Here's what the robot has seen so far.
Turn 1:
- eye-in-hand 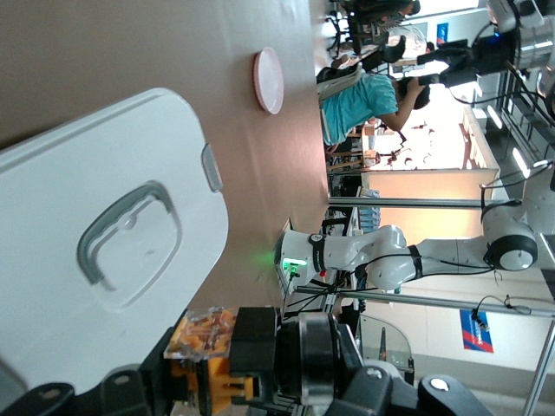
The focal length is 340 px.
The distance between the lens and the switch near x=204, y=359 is 4.4 inches.
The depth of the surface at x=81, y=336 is 11.1 inches.
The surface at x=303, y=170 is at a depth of 55.4 inches.
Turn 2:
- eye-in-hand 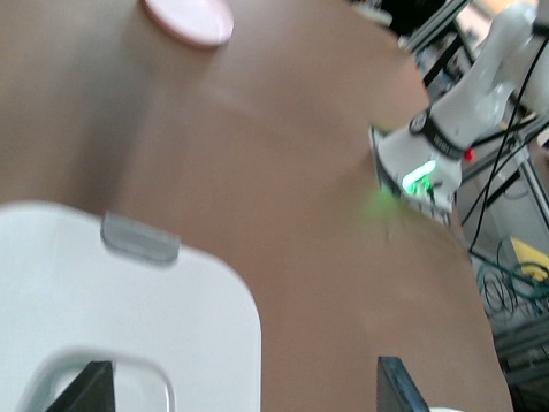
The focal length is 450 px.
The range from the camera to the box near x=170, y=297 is 13.9 inches.
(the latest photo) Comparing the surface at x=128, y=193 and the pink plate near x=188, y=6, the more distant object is the pink plate near x=188, y=6.
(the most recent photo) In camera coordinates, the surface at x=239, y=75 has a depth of 34.0 inches.
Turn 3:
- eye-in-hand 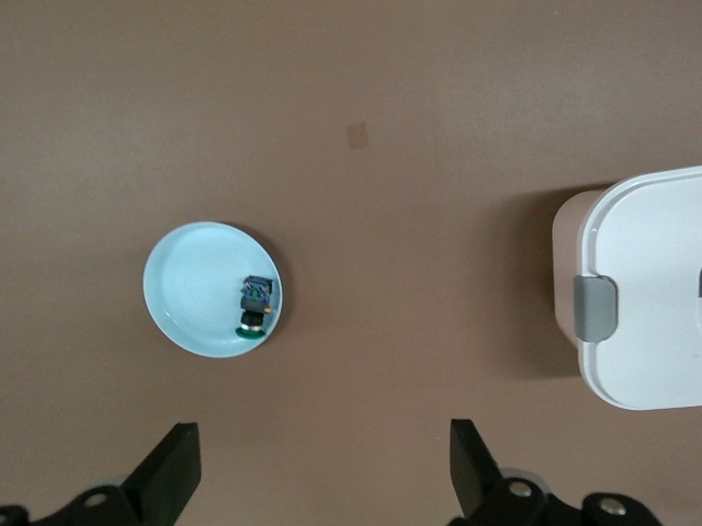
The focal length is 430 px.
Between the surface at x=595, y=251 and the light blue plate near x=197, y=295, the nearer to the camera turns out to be the surface at x=595, y=251.
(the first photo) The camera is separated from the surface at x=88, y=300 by 11.3 inches.
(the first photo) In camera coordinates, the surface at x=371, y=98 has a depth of 88.3 inches.
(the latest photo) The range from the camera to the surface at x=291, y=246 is 22.0 inches.
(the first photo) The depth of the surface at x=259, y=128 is 38.5 inches.
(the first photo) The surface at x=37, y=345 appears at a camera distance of 9.8 inches.
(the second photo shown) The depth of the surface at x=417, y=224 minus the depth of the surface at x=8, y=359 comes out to 26.5 inches.
